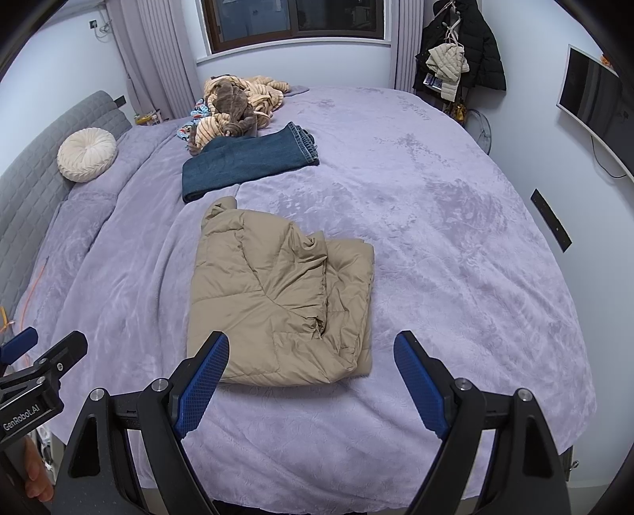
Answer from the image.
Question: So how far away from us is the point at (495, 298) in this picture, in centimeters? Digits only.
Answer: 41.5

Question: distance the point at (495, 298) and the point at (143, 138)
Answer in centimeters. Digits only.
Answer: 169.5

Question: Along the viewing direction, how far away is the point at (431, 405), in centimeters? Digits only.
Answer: 7.1

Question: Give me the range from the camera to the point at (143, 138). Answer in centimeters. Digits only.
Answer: 100.0

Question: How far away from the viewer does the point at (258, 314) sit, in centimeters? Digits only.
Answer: 34.7

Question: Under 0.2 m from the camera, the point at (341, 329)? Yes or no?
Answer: No

